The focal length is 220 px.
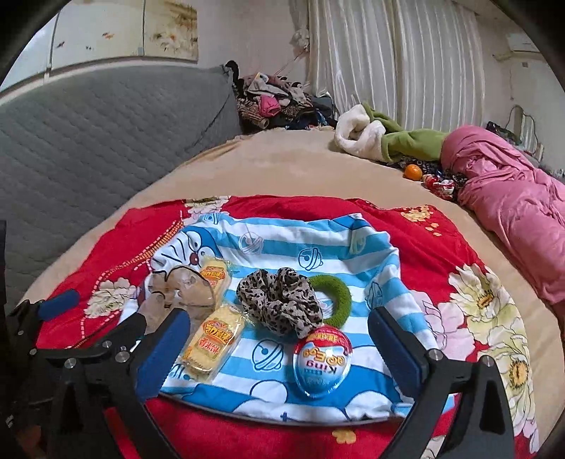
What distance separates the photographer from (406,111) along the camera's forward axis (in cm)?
172.3

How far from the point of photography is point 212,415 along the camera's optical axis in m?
0.154

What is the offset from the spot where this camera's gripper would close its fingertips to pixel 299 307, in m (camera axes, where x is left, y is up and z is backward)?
(-0.016, -0.018, -0.063)

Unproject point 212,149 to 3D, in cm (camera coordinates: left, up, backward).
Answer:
(34.4, 48.6, -97.2)

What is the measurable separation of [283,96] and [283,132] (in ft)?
1.612

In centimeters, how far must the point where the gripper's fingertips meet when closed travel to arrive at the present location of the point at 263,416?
10.0

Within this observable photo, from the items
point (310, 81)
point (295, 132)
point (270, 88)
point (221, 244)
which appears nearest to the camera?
point (221, 244)

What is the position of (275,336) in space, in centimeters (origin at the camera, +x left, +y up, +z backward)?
(0.5, -9.8, -22.4)

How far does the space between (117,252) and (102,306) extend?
137 mm

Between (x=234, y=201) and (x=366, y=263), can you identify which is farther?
(x=234, y=201)

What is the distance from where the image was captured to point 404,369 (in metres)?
0.068

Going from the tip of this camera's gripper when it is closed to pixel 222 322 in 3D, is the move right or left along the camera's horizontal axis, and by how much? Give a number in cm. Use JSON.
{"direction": "left", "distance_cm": 6.1}

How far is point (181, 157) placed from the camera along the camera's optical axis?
903 millimetres

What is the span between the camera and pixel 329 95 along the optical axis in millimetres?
1886

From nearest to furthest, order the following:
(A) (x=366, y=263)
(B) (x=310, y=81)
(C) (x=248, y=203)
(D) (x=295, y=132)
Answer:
1. (A) (x=366, y=263)
2. (C) (x=248, y=203)
3. (D) (x=295, y=132)
4. (B) (x=310, y=81)

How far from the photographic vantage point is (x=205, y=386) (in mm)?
158

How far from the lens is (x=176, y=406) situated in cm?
15.7

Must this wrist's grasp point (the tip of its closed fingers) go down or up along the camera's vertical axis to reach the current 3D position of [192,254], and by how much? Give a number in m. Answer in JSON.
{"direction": "up", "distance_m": 0.025}

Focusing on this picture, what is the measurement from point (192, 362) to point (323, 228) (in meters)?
0.235

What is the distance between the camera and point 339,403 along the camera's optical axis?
0.511ft

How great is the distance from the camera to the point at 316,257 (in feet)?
1.008

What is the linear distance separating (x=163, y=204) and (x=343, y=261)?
46.2 centimetres

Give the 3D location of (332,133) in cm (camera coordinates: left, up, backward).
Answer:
(-32.3, 71.1, -120.8)

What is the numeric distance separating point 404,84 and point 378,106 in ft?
1.418

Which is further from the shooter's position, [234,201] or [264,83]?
[264,83]

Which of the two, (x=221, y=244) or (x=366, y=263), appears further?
(x=221, y=244)

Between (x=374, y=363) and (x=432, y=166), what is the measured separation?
70.8cm
